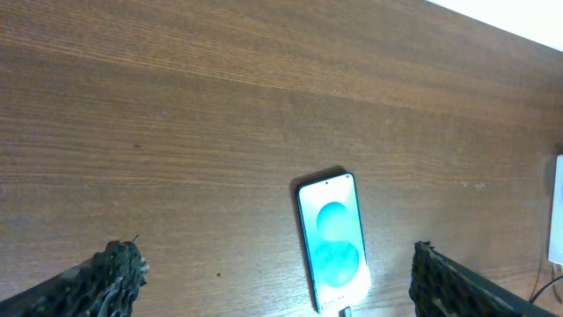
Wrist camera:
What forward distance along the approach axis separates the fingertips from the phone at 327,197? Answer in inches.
7.7 inches
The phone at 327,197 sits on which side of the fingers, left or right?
right
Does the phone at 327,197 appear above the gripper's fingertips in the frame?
yes
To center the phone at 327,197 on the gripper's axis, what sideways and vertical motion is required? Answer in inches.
2.0 inches to the right; 4.2 inches down
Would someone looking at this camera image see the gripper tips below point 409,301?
no
